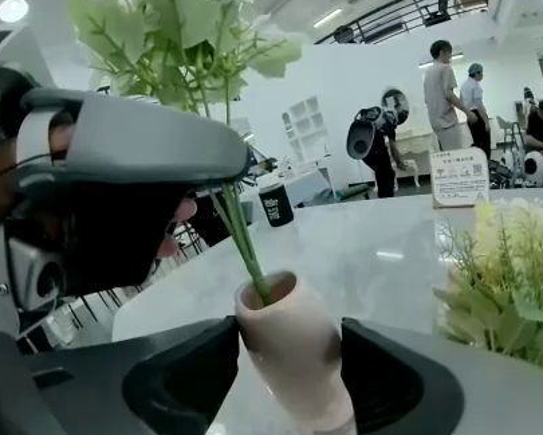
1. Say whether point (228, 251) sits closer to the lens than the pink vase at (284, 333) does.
no
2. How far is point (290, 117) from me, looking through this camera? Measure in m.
3.559 meters
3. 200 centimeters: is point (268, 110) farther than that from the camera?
yes
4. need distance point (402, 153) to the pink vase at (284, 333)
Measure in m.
3.200 meters
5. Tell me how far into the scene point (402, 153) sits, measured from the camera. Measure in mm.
2493 millimeters
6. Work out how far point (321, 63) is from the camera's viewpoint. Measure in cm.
295.4 centimeters
